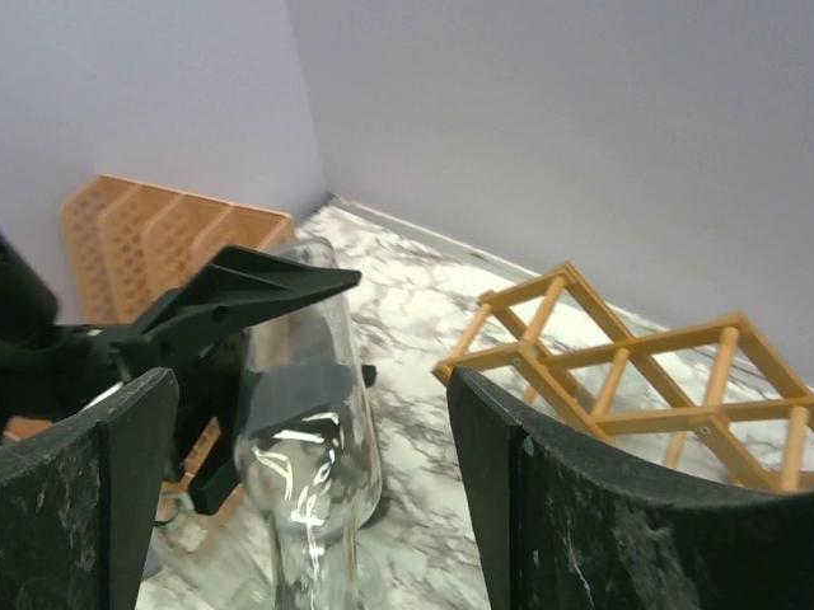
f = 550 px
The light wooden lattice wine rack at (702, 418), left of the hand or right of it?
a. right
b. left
a.
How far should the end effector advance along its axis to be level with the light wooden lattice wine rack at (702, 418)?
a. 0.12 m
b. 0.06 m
a.
